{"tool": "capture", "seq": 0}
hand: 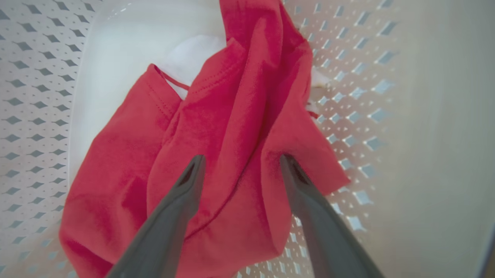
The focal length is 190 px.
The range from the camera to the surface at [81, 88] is 0.166m.
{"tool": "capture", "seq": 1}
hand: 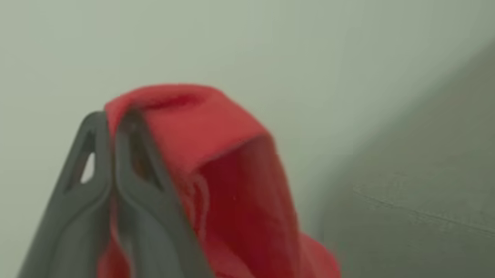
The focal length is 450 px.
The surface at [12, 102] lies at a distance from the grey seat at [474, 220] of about 0.501m.
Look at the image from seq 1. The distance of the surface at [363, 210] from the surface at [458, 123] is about 0.189m.
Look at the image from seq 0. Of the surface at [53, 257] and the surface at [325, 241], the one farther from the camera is the surface at [53, 257].
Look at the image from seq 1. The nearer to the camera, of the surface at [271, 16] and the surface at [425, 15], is the surface at [271, 16].
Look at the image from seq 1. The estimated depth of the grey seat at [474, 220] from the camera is 0.564m.
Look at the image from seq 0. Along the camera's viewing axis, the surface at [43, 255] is 0.150m out.
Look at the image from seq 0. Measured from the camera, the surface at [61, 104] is 0.154m away.
